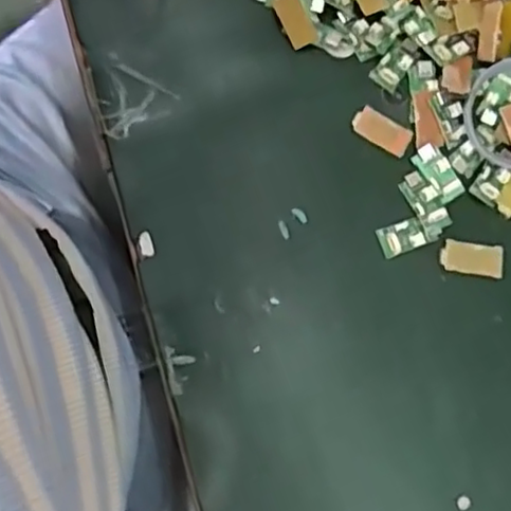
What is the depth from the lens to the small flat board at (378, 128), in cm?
37.6
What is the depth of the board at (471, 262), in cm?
36.5
